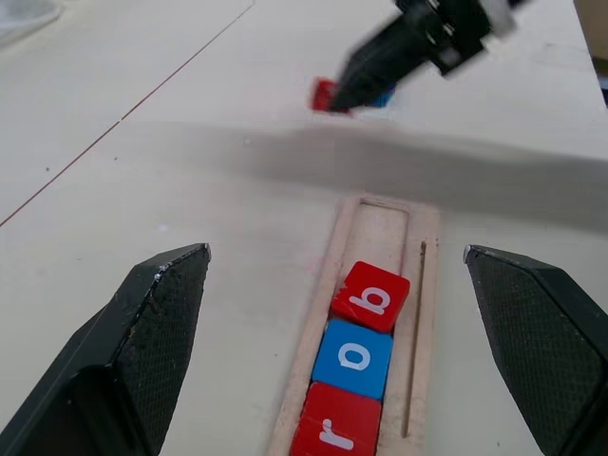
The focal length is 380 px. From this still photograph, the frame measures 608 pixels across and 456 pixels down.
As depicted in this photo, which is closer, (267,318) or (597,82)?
(267,318)

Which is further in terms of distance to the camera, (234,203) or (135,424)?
(234,203)

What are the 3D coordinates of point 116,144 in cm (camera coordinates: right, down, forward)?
(-14.1, -6.4, 27.6)

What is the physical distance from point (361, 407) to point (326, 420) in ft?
0.052

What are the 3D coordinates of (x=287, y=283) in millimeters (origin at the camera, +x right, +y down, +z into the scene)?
(-9, 28, 199)

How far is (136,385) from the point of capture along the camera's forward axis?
0.206ft

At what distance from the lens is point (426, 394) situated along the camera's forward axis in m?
0.161

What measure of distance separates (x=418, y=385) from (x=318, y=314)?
55 mm

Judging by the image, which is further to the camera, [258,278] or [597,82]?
[597,82]

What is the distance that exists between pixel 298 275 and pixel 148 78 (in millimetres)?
257

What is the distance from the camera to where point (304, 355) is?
172 millimetres

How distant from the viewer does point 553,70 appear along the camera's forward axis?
0.362 metres

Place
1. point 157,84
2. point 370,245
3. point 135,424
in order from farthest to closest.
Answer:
point 157,84 → point 370,245 → point 135,424

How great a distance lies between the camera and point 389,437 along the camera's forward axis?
0.485 feet

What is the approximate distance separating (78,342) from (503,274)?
3.38 inches

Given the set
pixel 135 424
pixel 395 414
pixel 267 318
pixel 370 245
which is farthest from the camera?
pixel 370 245

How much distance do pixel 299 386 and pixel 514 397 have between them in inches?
3.99

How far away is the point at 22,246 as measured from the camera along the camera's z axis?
0.699 feet

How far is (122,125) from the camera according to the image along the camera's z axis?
292mm

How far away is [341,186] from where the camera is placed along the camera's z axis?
247mm

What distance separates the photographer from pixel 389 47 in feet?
0.721

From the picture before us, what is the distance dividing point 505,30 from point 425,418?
207mm

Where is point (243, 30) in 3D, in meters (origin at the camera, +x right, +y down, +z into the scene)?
(-0.067, -0.221, 0.407)
